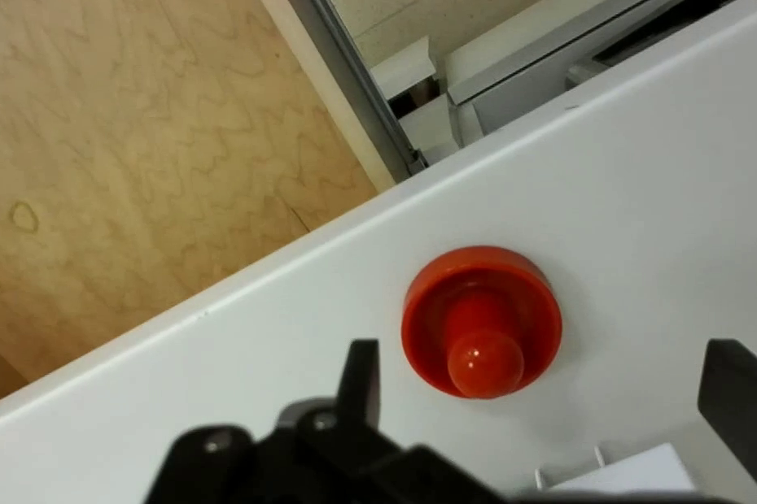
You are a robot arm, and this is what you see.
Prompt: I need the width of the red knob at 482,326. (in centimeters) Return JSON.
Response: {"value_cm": 7.3}

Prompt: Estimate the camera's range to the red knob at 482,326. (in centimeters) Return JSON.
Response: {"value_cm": 26.4}

